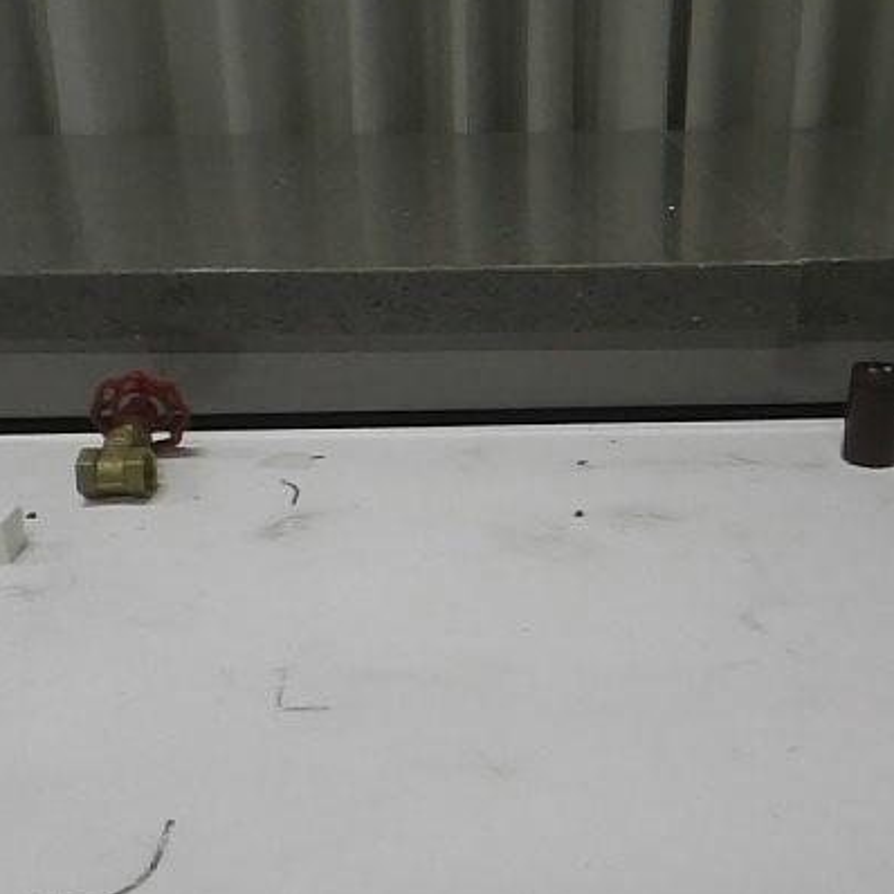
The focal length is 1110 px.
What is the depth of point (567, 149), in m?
1.23
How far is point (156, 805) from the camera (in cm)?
35.6
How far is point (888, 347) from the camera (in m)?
0.65
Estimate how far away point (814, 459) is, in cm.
60.8
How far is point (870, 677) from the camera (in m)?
0.42
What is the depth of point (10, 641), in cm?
45.2
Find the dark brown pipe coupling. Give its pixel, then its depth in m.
(877, 414), 0.577 m
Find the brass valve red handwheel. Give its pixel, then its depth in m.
(131, 405), 0.602 m
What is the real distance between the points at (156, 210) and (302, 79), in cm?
22.3
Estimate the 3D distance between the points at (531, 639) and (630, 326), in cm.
24.7
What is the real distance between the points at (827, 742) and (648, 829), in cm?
7.9
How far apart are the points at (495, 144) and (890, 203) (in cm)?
45.8
